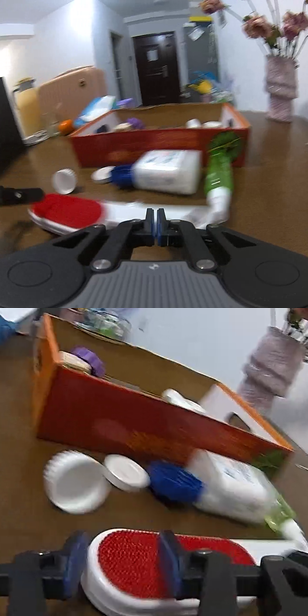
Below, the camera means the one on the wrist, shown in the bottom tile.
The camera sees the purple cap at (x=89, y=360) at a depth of 42.0 centimeters.
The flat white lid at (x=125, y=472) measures 4.4 centimeters across.
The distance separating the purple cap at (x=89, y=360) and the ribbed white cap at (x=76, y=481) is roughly 24.9 centimeters.
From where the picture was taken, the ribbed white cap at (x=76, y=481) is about 22.1 centimeters away.
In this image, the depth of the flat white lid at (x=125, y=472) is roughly 28.2 centimeters.
